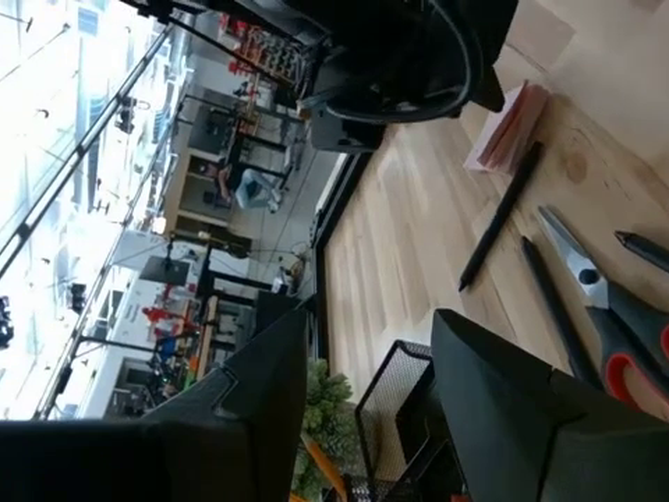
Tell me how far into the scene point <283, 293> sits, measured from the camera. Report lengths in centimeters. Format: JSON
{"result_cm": 447}
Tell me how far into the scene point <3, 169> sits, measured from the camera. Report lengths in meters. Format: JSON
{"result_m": 3.55}
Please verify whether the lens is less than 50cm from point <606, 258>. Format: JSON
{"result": true}
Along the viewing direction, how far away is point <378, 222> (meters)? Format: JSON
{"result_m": 0.66}
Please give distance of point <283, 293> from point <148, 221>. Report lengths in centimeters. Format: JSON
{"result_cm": 161}
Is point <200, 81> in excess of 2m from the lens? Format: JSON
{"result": true}
